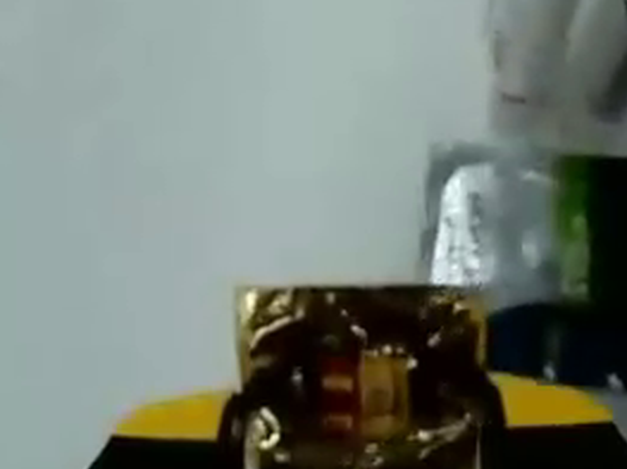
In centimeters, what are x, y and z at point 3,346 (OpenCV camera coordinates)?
(-18.6, 7.4, 26.1)

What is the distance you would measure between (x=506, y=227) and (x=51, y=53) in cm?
32.1

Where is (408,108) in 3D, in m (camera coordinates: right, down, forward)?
(0.049, -0.065, 0.253)

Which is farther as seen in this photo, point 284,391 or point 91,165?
point 91,165

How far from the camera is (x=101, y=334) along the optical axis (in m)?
0.251

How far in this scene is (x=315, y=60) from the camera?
0.889ft

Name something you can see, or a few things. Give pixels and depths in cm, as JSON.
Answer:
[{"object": "shiny gold sachet", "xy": [363, 391], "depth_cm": 12.1}, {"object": "white table", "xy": [113, 63], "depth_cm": 30.0}, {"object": "silver sachet", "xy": [489, 224], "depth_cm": 22.6}]

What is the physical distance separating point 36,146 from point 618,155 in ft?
1.135

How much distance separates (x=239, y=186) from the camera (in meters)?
0.259

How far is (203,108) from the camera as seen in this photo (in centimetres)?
27.6

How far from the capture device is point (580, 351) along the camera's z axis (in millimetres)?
203

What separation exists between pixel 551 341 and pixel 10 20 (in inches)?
17.43

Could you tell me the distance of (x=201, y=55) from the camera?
0.287 m

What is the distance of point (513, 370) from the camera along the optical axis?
0.207m

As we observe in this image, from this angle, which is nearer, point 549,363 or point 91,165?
point 549,363

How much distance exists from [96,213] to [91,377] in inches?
3.64

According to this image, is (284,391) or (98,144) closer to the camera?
(284,391)

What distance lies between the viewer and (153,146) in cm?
27.6
